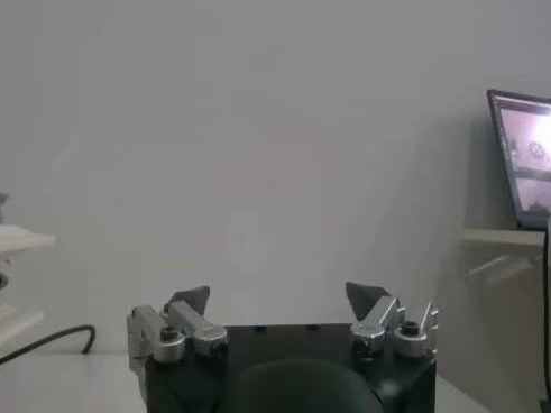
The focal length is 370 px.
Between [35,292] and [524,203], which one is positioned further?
[524,203]

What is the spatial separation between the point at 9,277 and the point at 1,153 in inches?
7.02

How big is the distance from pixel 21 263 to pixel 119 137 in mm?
230

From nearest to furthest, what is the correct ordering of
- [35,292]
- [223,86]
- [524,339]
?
[35,292], [223,86], [524,339]

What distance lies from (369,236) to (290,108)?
0.885 ft

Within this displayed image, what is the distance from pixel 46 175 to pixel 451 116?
726mm

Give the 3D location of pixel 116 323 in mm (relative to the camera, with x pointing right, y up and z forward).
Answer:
(-240, -176, 547)

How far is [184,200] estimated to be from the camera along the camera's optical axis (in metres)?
0.585

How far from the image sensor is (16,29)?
52.2cm

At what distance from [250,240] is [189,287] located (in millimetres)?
124

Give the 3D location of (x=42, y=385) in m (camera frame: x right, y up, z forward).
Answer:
(-0.277, -0.212, 0.425)

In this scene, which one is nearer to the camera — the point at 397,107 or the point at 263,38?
the point at 263,38

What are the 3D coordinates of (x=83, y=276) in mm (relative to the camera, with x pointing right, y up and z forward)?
(-286, -105, 541)

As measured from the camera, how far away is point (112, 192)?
55.7 cm

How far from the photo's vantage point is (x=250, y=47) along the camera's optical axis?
62.0 cm

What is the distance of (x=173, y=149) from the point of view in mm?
582

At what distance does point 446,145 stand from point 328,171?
261mm

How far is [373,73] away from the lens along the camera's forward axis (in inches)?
27.03

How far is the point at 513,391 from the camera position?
0.743m

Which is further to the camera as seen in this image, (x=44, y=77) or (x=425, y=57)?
(x=425, y=57)

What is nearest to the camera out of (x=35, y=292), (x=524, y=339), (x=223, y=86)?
(x=35, y=292)

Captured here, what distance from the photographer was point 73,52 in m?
0.543

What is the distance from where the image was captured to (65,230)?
1.765ft
